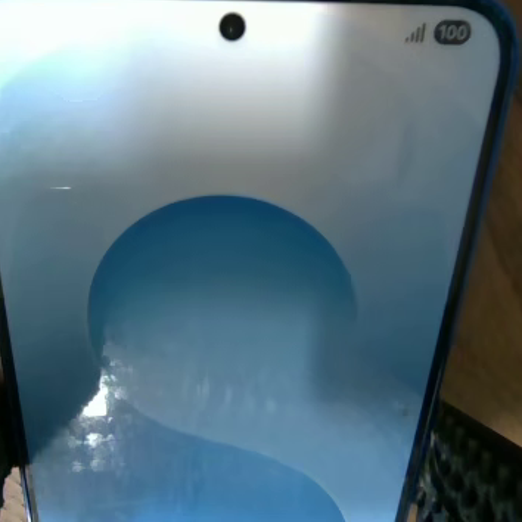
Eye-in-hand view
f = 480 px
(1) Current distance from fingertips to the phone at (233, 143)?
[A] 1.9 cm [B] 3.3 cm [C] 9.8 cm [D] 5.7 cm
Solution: D
